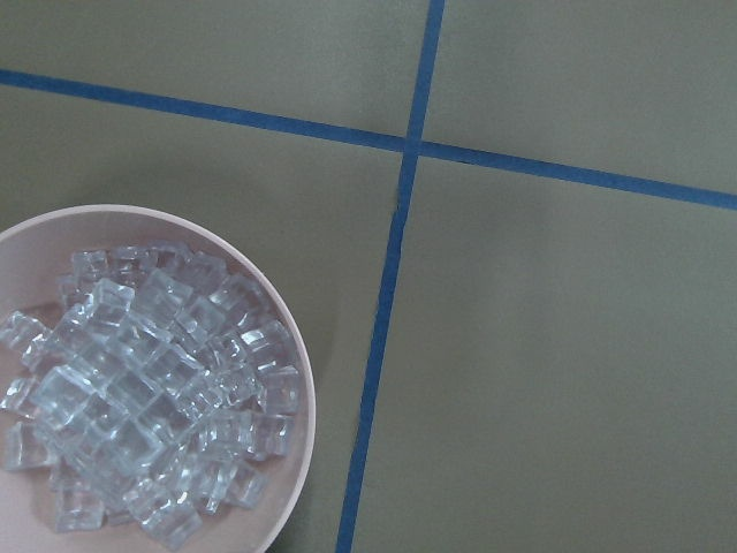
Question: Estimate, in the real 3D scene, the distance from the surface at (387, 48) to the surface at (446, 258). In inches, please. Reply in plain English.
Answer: distance from the surface at (387, 48) to the surface at (446, 258) is roughly 5.8 inches

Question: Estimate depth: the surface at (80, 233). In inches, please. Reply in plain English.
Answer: The z-distance from the camera to the surface at (80, 233) is 11.0 inches.

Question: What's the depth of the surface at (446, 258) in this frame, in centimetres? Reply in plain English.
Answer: From the lens, the surface at (446, 258) is about 35.6 centimetres away.

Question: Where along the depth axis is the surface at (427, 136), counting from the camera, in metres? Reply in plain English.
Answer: Relative to the camera, the surface at (427, 136) sits at a depth of 0.357 metres.

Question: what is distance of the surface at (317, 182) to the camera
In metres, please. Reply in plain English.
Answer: The distance from the camera to the surface at (317, 182) is 0.355 metres.

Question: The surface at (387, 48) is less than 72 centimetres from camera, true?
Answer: yep

